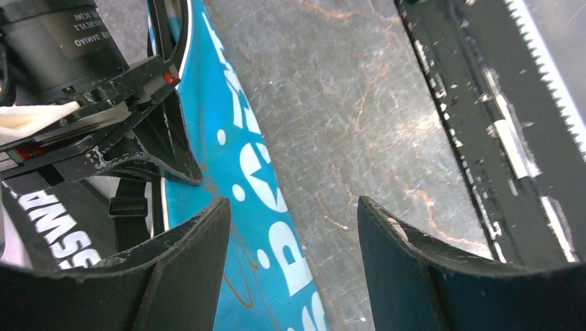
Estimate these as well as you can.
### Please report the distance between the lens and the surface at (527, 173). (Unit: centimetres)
33.2 centimetres

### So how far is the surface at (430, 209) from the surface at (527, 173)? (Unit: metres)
0.112 metres

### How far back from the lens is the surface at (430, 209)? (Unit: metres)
0.355 metres

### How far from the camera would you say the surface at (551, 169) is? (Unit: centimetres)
32.5 centimetres

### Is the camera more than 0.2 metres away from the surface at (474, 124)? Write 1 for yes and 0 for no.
1

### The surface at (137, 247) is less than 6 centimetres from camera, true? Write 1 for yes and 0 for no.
0

